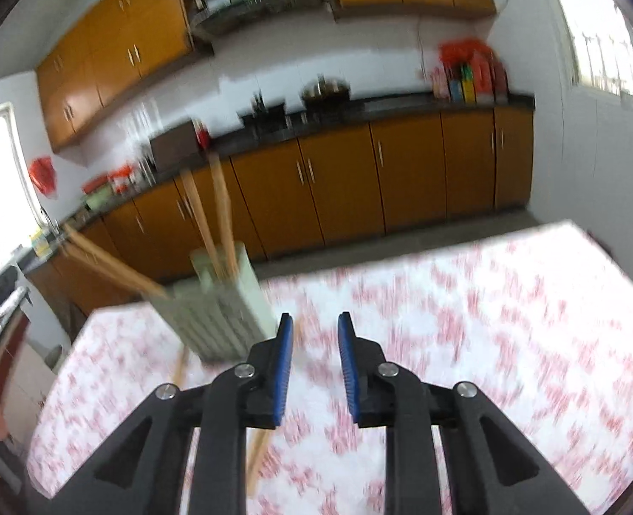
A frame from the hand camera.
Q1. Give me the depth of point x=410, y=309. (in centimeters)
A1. About 34.1 cm from the camera.

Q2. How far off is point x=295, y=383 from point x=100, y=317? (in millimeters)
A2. Somewhere around 570 mm.

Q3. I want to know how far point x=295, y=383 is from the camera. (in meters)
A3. I'd estimate 0.287 m.

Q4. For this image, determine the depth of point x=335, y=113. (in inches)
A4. Maybe 53.5 in.

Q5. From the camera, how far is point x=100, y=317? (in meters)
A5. That's 0.490 m.

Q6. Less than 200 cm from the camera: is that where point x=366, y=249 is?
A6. yes

